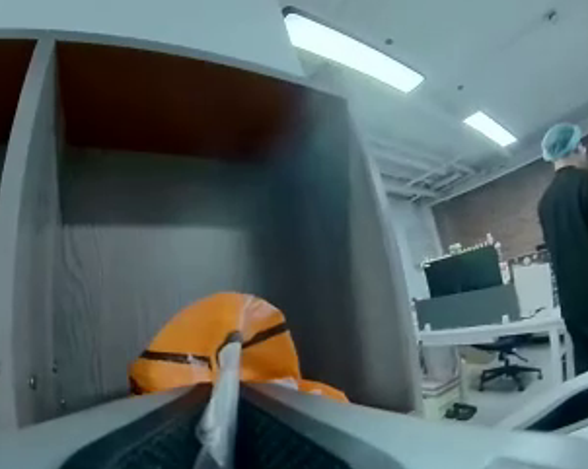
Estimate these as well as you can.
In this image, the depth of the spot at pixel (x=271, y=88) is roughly 23.9 centimetres.
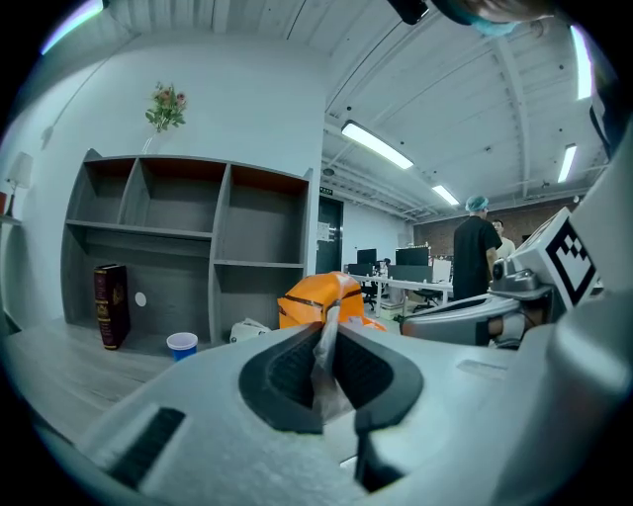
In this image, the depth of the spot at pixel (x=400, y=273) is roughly 226.4 centimetres.
